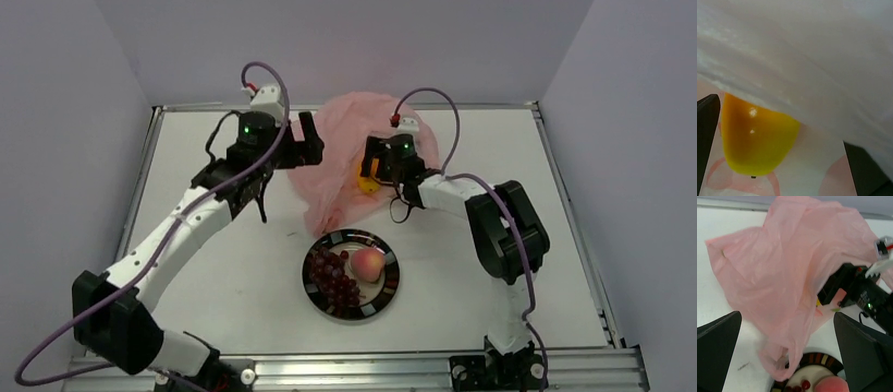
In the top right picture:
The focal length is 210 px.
The mango located at (760, 143) is at a depth of 6.4 in.
The mango located at (760, 143) has a width of 2.2 in.
